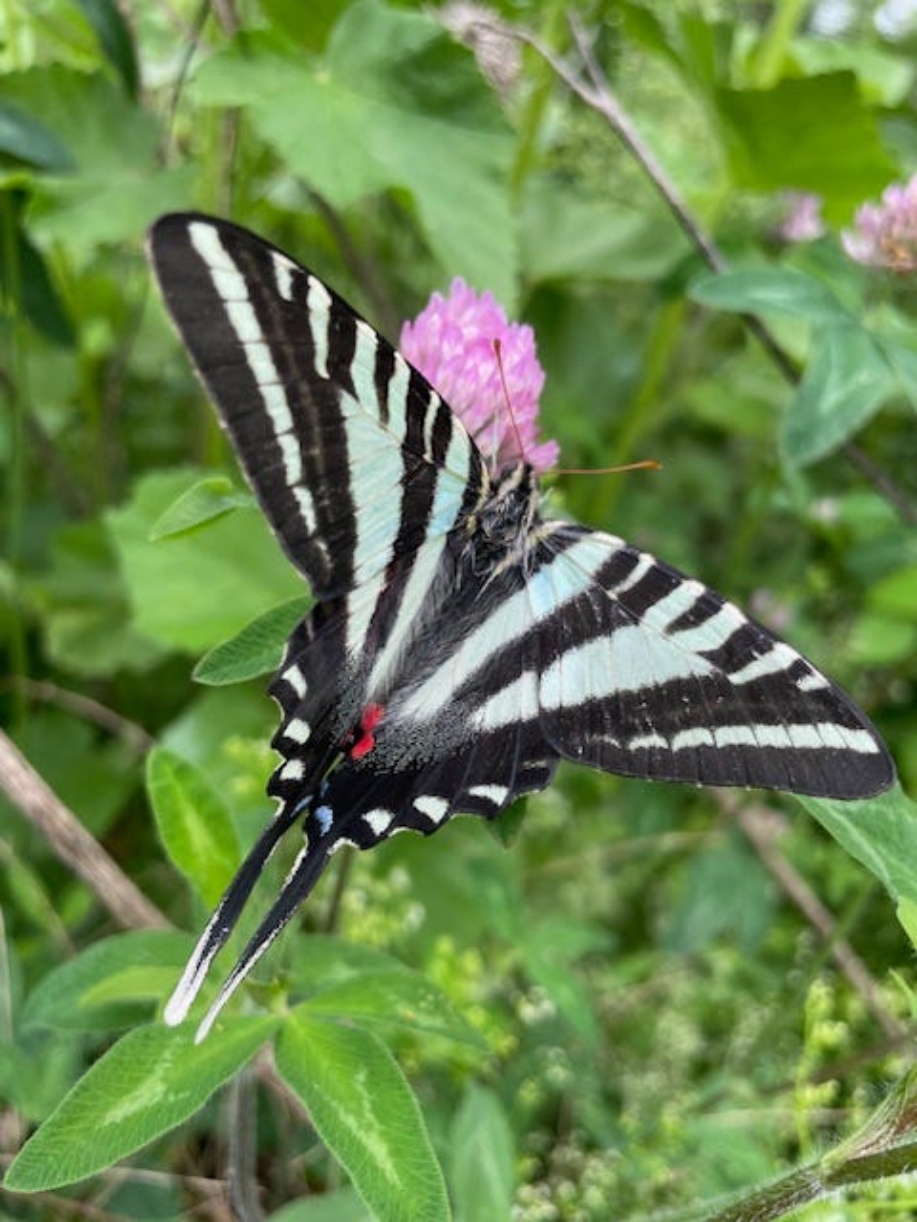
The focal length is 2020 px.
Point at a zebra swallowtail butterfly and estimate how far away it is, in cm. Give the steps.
Location: (453, 604)
Endpoints: (149, 249), (872, 793)
Apparent span = sqrt((872 - 149)^2 + (793 - 249)^2) = 905 px
True span ≈ 7.0 cm
Distance = focal length * true span / apparent span = 2020 * 7.0 / 905 = 15.6 cm
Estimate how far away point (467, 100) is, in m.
0.21
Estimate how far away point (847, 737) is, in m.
0.15
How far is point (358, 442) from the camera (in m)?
0.15
